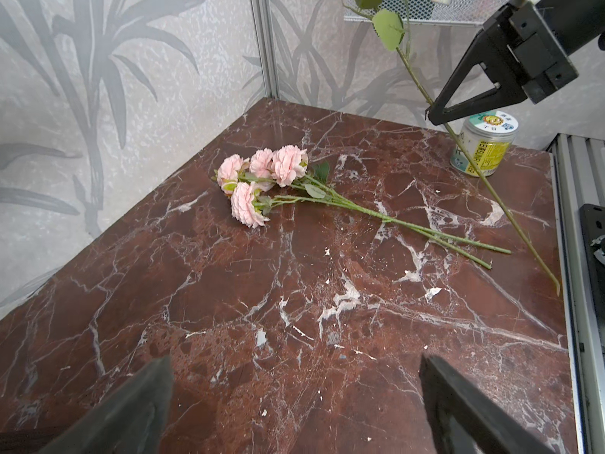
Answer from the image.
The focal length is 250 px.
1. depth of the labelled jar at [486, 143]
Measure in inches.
17.8
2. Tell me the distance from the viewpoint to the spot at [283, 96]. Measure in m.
0.823
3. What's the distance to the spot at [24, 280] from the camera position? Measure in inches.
15.8
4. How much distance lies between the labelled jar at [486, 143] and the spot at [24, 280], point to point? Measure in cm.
80.6
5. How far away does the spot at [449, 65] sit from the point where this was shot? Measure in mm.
572
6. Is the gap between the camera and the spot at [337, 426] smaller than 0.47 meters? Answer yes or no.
yes
